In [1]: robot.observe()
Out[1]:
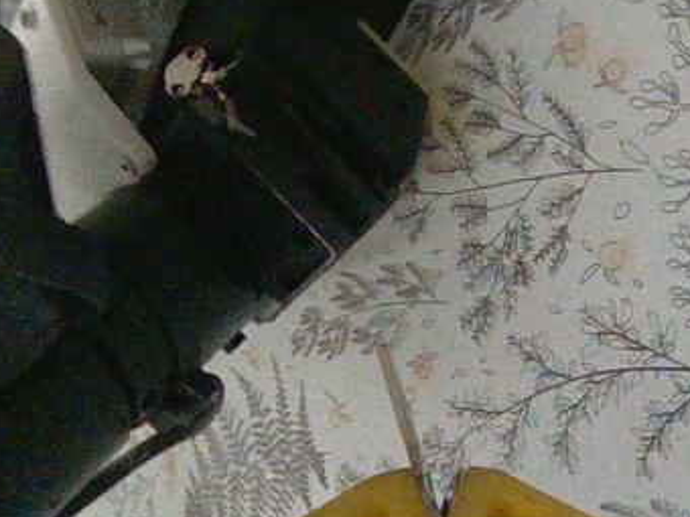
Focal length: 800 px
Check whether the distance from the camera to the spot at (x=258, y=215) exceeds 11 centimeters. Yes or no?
yes
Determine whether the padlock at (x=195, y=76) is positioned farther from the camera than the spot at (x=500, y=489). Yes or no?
yes
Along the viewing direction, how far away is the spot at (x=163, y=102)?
~26.6 centimeters
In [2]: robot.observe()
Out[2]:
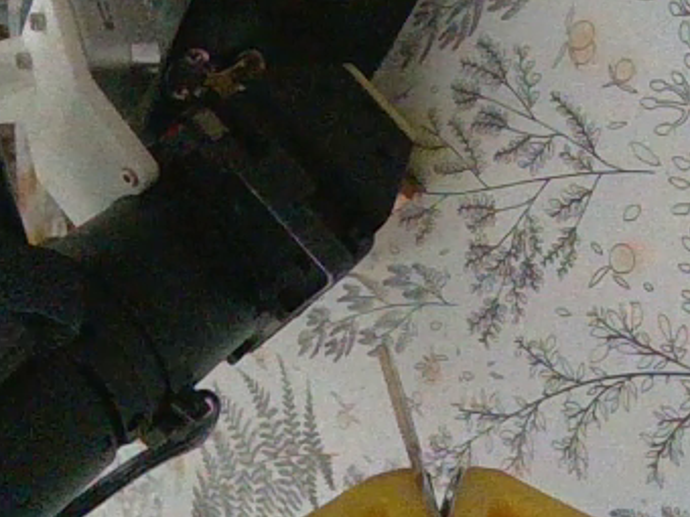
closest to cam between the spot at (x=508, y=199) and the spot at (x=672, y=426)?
the spot at (x=672, y=426)
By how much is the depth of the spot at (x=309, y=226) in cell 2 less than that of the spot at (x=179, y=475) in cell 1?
26.2 centimeters
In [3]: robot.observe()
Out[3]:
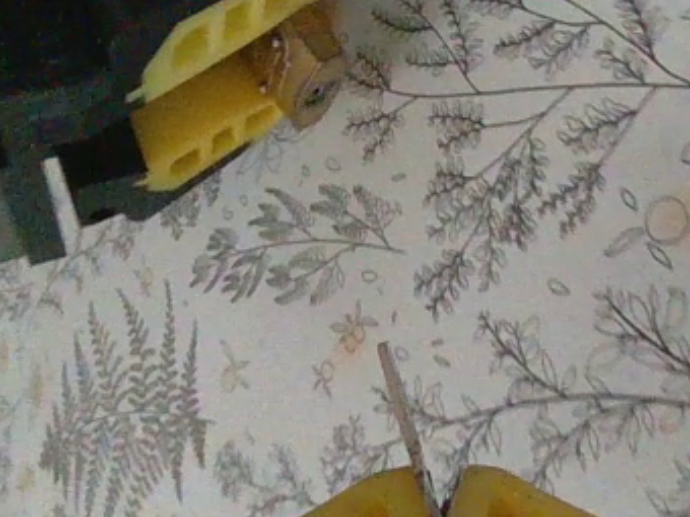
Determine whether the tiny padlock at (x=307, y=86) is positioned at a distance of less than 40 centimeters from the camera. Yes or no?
yes
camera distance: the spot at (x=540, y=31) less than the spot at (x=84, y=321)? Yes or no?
yes
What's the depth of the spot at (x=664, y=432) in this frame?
~14.1 centimeters
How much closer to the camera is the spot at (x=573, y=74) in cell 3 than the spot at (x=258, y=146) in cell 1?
6.7 centimeters
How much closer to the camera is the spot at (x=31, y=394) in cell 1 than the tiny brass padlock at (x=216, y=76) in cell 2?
8.7 centimeters
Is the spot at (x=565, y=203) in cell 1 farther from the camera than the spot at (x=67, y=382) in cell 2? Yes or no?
yes
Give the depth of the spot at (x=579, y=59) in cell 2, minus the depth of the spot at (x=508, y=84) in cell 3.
5.8 centimeters
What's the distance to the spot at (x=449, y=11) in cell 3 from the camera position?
~19.4 centimeters
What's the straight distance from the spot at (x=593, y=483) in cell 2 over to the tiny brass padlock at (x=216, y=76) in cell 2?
~18.0 centimeters
